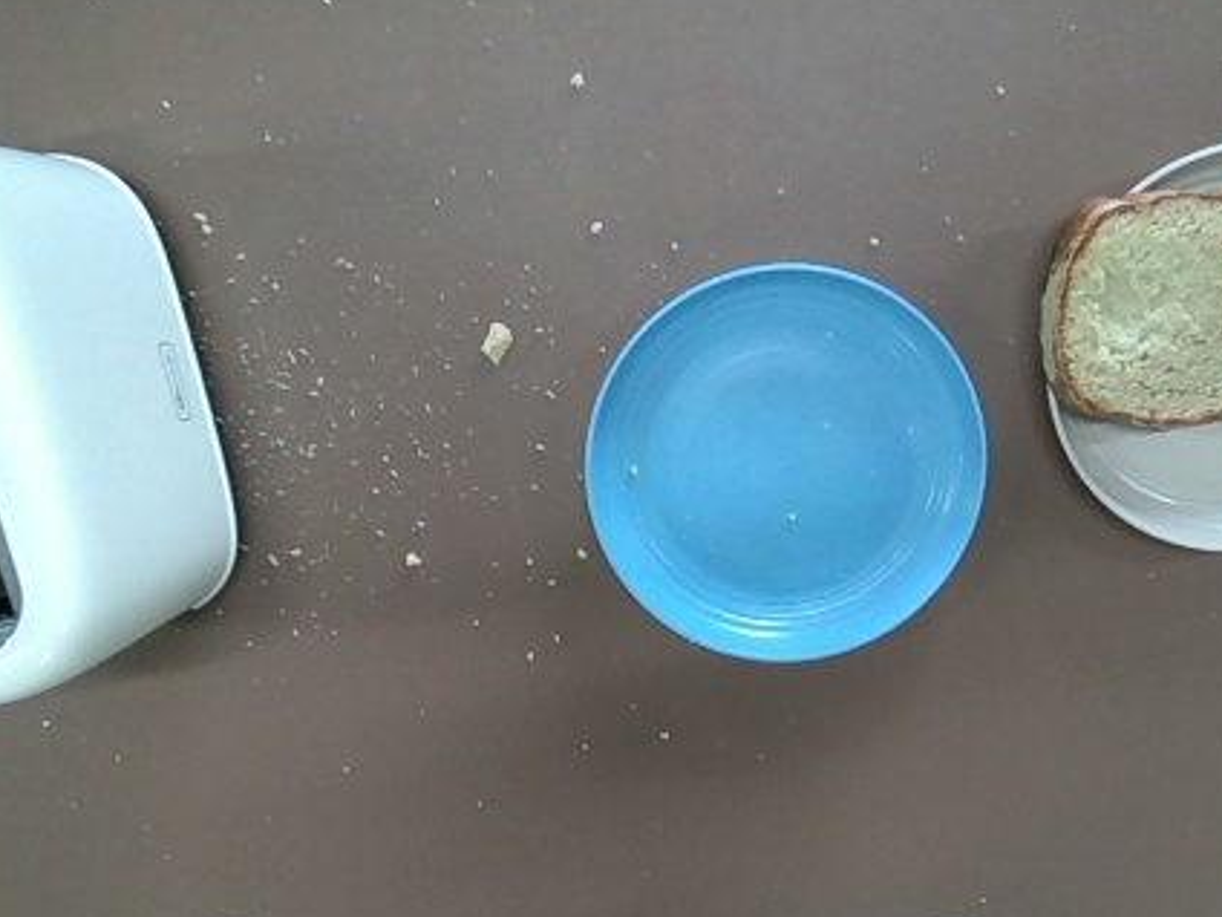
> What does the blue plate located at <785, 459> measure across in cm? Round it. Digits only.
20
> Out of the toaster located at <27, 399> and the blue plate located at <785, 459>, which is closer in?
toaster
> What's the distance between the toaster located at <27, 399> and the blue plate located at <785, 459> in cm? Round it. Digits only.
34
